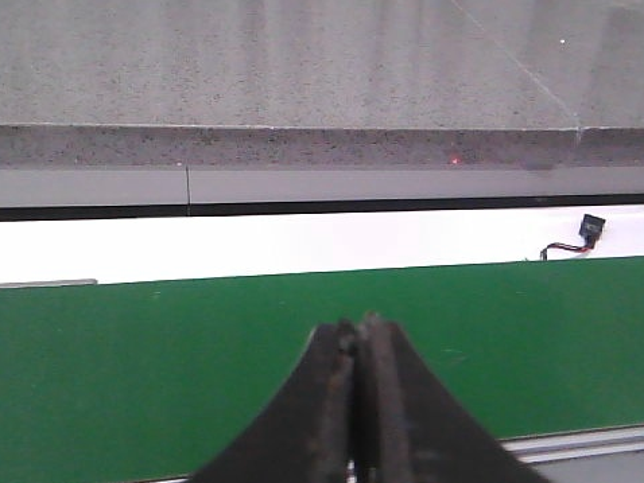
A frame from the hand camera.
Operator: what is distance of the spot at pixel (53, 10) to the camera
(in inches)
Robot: 30.9 inches.
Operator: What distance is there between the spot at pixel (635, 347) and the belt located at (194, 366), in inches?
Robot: 10.9 inches.
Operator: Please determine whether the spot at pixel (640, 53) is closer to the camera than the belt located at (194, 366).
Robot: No.
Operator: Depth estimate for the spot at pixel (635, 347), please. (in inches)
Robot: 16.6 inches.
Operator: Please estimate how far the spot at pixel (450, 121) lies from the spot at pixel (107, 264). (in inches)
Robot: 13.2 inches.
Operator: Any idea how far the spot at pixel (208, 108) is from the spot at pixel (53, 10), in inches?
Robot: 12.4 inches.
